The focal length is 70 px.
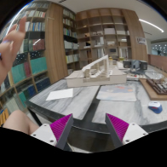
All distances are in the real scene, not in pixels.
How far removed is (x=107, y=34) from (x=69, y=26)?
151.3 centimetres

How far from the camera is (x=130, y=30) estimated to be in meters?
1.820

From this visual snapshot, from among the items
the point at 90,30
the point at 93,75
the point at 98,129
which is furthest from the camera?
the point at 90,30

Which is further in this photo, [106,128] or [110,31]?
[110,31]

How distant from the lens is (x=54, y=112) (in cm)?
36.7

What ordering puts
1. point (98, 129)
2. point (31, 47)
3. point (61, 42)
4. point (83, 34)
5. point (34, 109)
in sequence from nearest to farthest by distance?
point (98, 129) → point (34, 109) → point (31, 47) → point (61, 42) → point (83, 34)

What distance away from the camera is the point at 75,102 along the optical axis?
1.441 ft

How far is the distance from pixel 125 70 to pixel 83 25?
10.577 feet

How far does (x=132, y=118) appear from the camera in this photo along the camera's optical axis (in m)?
0.248

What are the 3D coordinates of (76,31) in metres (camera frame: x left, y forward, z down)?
(0.351, 2.670, -2.253)

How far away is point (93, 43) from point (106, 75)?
9.137 feet

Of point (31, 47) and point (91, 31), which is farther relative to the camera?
point (91, 31)

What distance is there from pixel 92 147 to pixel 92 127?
24.53 inches

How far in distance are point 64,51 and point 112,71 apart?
71.29 inches

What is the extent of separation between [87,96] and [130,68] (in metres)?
0.681

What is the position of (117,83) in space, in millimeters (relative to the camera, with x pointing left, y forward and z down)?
(-306, 616, -6)

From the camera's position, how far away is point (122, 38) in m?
2.573

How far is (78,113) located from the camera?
1.132 feet

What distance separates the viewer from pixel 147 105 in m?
0.290

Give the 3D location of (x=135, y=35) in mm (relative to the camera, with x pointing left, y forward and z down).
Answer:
(-1955, 1813, -1887)

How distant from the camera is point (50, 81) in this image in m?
1.665

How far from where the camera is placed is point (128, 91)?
0.472 meters

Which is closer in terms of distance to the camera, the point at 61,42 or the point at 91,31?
the point at 61,42
